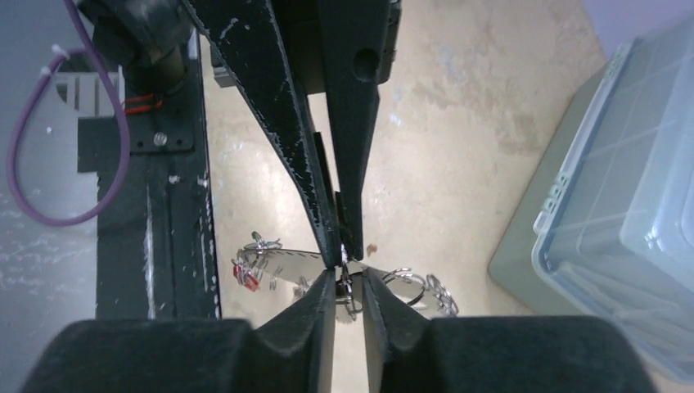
The distance from the camera to the spot at (441, 177) comes out to 49.0 centimetres.
Weighing the spot at (115, 304) against the spot at (538, 304) for camera distance, the nearer is the spot at (115, 304).
Along the camera's viewing axis, the spot at (556, 174) is 40.3 centimetres out.
